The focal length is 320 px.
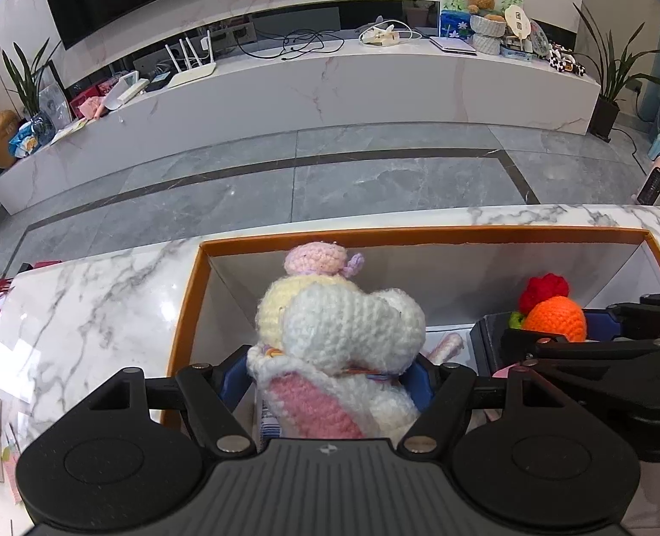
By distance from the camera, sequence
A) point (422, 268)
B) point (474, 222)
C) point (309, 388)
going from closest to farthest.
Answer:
point (309, 388) → point (422, 268) → point (474, 222)

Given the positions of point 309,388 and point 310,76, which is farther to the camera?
point 310,76

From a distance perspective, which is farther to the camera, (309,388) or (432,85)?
(432,85)

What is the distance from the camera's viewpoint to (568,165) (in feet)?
3.218

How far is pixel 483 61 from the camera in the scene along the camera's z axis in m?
0.921

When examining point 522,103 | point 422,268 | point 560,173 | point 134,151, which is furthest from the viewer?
point 134,151

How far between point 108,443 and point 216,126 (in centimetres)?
131.4

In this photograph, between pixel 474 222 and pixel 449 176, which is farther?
pixel 449 176

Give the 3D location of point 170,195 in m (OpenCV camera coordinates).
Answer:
(-0.589, -0.270, 1.052)

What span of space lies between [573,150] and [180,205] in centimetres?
163.8

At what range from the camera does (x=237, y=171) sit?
1.077 meters

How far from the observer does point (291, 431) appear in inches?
3.91

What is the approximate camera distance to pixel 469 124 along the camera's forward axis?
114.8cm

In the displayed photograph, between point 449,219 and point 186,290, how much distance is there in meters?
0.258

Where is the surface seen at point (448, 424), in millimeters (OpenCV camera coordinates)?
(29, 38, 66)

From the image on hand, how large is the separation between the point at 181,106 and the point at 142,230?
1.690 ft

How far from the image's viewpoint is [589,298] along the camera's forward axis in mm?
204

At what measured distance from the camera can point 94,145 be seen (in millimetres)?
1090

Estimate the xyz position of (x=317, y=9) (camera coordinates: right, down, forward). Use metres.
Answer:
(-0.050, -1.102, 1.023)

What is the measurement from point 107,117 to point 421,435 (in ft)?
4.949

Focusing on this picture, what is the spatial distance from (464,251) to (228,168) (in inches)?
43.15

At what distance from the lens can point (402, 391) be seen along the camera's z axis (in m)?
0.113

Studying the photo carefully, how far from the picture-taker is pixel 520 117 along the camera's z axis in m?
1.100
